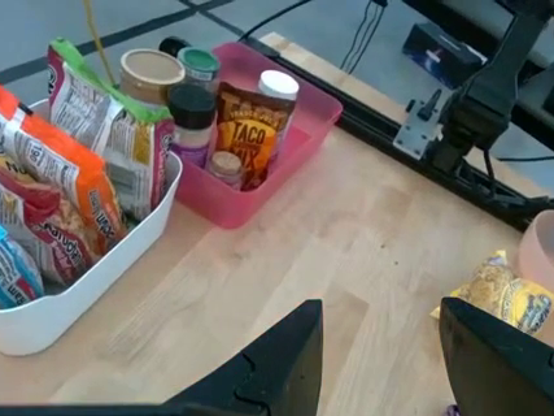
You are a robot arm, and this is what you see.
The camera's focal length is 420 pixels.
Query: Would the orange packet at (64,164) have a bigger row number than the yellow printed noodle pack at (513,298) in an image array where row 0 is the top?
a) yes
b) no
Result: b
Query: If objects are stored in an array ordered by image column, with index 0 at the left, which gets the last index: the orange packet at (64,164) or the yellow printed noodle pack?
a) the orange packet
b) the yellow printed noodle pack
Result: b
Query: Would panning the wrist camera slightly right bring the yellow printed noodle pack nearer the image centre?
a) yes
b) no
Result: a
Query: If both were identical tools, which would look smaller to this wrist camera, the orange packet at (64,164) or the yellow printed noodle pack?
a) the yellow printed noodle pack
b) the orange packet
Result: a
